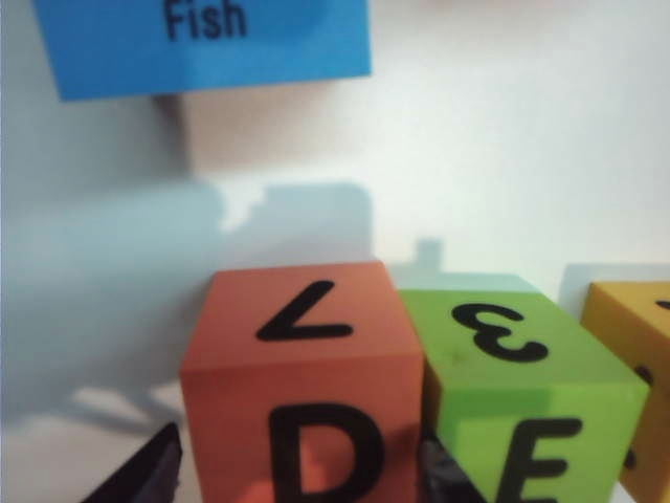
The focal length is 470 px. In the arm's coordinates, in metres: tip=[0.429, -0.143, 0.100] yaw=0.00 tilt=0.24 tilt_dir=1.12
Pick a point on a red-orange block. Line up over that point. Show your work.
Red-orange block: at (304, 389)
Spot straight below the gripper: (297, 425)
Error right in the picture ≈ 0.002 m
Error up in the picture ≈ 0.009 m
Picture right, in the arm's axes = (cos(yaw), sin(yaw)) = (cos(0.00), sin(0.00)) = (1.000, 0.000)
Picture up, in the arm's axes = (-sin(yaw), cos(yaw)) = (0.000, 1.000)
Move = error right × picture right + error up × picture up = 0.002 × (1.000, 0.000) + 0.009 × (0.000, 1.000) = (0.002, 0.009) m
New position = tip + move = (0.429, -0.143) + (0.002, 0.009) = (0.431, -0.134) m
Distance to move = √(0.002² + 0.009²) = 0.009 m
Lined up to begin with (within 0.02 m)? 0.009 < 0.02, so yes
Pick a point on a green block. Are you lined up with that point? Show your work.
Green block: at (522, 389)
Spot straight below the gripper: (297, 425)
Error right in the picture ≈ 0.050 m
Error up in the picture ≈ 0.005 m
Picture right, in the arm's axes = (cos(yaw), sin(yaw)) = (cos(0.00), sin(0.00)) = (1.000, 0.000)
Picture up, in the arm's axes = (-sin(yaw), cos(yaw)) = (0.000, 1.000)
Move = error right × picture right + error up × picture up = 0.050 × (1.000, 0.000) + 0.005 × (0.000, 1.000) = (0.050, 0.005) m
New position = tip + move = (0.429, -0.143) + (0.050, 0.005) = (0.479, -0.138) m
Distance to move = √(0.050² + 0.005²) = 0.050 m
Lined up (within 0.02 m)? 0.050 ≥ 0.02, so no
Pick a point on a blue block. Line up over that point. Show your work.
Blue block: at (204, 42)
Spot straight below the gripper: (297, 425)
Error right in the picture ≈ -0.014 m
Error up in the picture ≈ 0.073 m
Picture right, in the arm's axes = (cos(yaw), sin(yaw)) = (cos(0.00), sin(0.00)) = (1.000, 0.000)
Picture up, in the arm's axes = (-sin(yaw), cos(yaw)) = (0.000, 1.000)
Move = error right × picture right + error up × picture up = -0.014 × (1.000, 0.000) + 0.073 × (0.000, 1.000) = (-0.014, 0.073) m
New position = tip + move = (0.429, -0.143) + (-0.014, 0.073) = (0.415, -0.070) m
Distance to move = √((-0.014)² + 0.073²) = 0.074 m
Lined up to begin with (within 0.02 m)? 0.074 ≥ 0.02, so no
